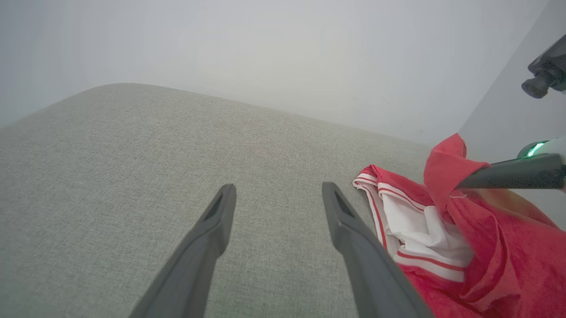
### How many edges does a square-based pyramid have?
Eight edges

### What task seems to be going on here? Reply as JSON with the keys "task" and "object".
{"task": "handling or folding cloth", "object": "red and white fabric"}

### If I'm looking through this camera, how far away is the wall at column 283, row 53?
approximately 56.3 centimetres

### whether the point at column 355, row 153 is farther from the viewer than the spot at column 446, row 247
Write 1 for yes and 0 for no.
1

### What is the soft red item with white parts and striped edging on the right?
A piece of red and white fabric

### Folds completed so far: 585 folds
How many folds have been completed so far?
585 folds have been completed so far.

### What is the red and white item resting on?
The red and white item is resting on a grey, textured flat surface.

